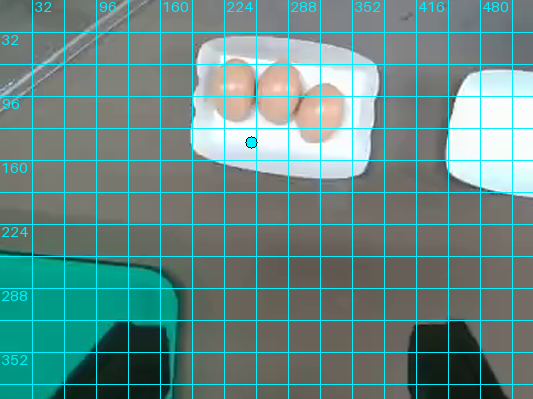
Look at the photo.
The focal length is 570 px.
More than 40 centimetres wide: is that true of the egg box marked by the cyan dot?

no

